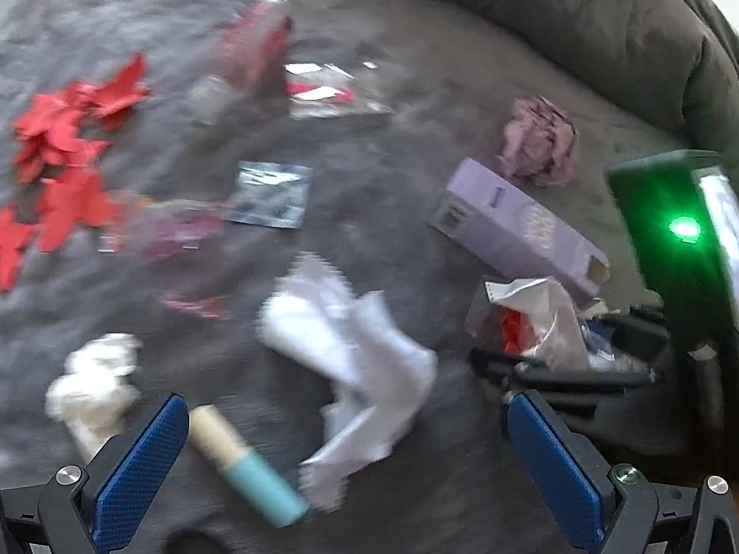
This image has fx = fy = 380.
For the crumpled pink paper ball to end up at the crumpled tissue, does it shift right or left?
left
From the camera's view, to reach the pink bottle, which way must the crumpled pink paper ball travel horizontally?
left
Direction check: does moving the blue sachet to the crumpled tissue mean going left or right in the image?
left
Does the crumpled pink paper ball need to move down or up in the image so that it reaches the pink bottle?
up
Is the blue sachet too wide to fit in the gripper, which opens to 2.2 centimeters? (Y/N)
Y
